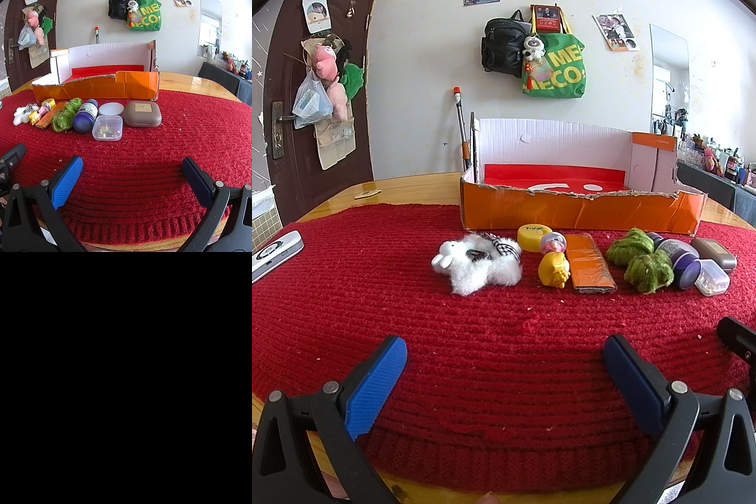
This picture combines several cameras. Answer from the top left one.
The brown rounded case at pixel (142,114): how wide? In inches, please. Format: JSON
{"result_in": 1.9}
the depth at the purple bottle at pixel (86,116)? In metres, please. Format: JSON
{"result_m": 0.133}
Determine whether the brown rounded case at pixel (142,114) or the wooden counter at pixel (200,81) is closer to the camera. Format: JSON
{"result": "brown rounded case"}
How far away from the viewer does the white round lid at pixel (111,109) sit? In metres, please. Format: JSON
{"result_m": 0.167}
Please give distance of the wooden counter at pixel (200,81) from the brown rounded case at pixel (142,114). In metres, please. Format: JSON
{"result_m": 0.393}
